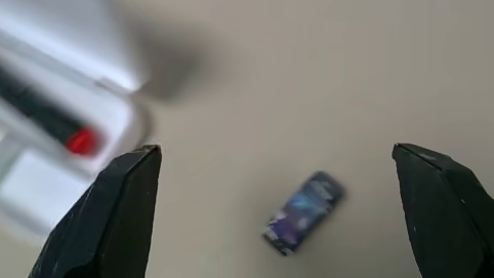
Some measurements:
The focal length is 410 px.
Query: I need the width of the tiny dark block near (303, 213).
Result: 1.9 centimetres.
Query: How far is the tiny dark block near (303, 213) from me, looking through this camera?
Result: 18.7 centimetres.
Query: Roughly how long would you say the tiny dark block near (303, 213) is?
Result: 4.3 centimetres.
